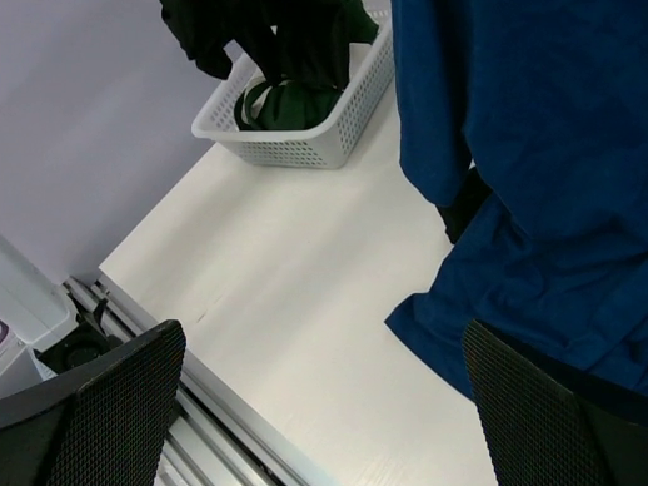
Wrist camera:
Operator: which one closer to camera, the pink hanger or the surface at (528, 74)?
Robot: Not in view.
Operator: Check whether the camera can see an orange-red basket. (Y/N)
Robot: N.
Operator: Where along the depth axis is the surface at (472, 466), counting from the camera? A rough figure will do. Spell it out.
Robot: Forty-one centimetres.
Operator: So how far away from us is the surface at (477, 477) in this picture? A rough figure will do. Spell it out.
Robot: Forty-one centimetres.
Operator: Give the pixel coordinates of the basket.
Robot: (295, 150)
